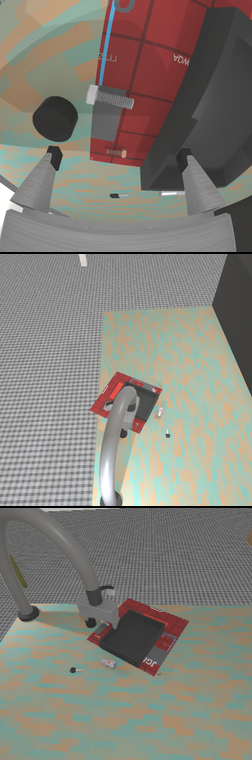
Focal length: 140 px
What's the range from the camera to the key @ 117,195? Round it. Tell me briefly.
10 in.
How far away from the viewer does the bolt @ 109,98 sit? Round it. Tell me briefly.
Somewhere near 4 in.
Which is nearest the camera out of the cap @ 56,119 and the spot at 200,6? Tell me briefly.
the spot at 200,6
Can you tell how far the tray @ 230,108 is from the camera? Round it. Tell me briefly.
The depth is 5 in.
